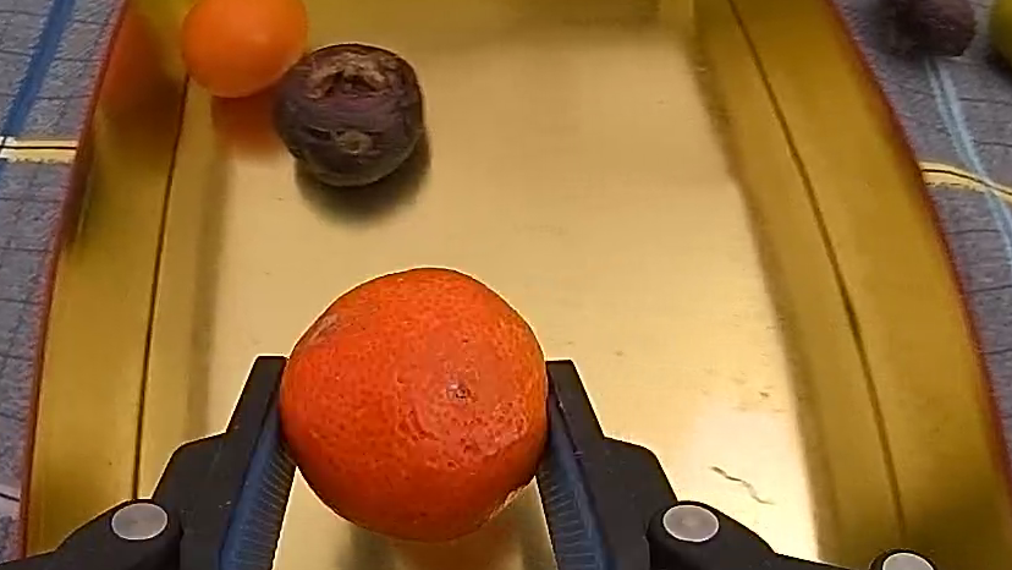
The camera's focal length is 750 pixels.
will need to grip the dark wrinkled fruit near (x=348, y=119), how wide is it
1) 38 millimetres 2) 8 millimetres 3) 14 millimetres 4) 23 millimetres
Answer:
1) 38 millimetres
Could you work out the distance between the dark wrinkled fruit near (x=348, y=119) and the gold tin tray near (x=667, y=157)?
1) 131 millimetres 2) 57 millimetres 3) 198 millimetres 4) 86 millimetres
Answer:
4) 86 millimetres
